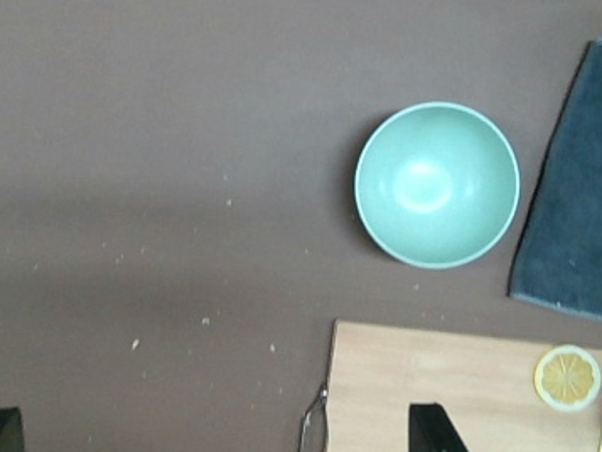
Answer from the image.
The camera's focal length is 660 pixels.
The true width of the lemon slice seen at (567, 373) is 2.2 in.
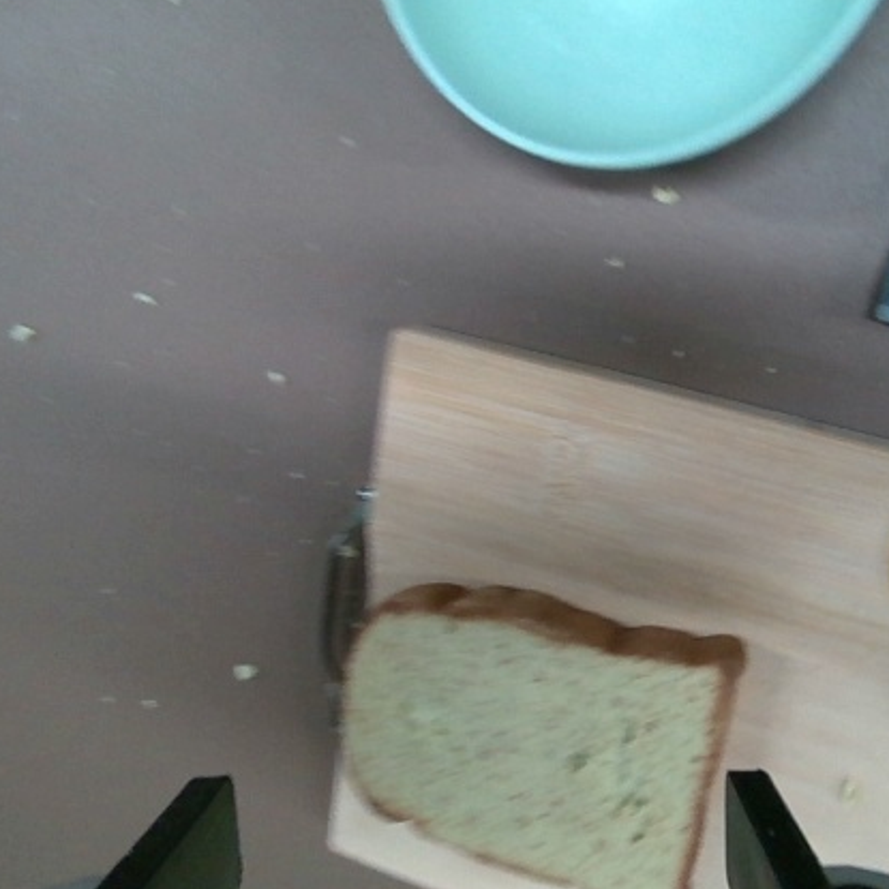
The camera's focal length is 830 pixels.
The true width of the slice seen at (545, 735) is 5.4 in.
